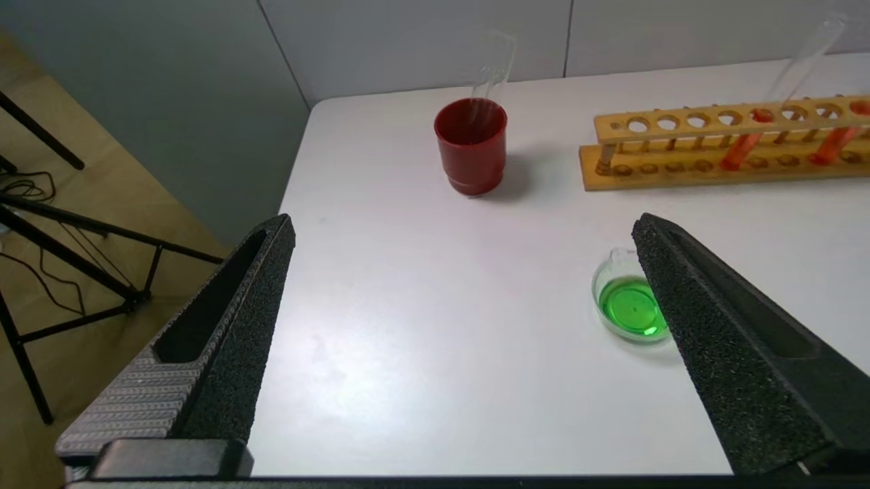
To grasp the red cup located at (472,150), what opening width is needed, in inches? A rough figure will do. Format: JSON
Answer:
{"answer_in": 3}
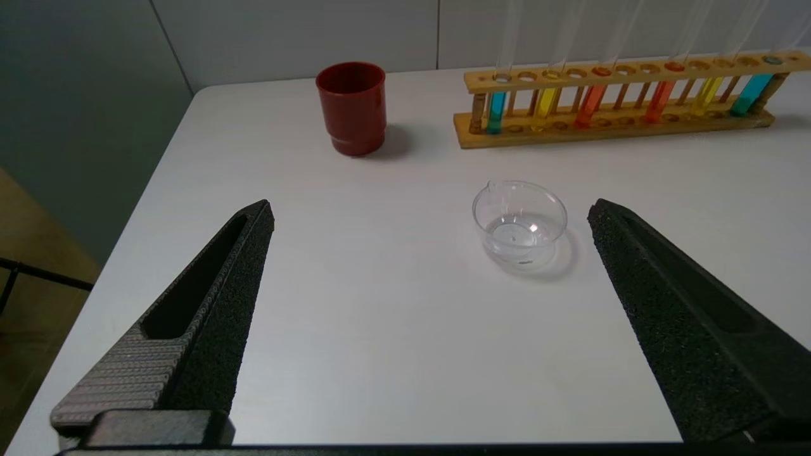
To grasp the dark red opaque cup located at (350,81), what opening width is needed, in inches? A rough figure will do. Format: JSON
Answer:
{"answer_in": 3}
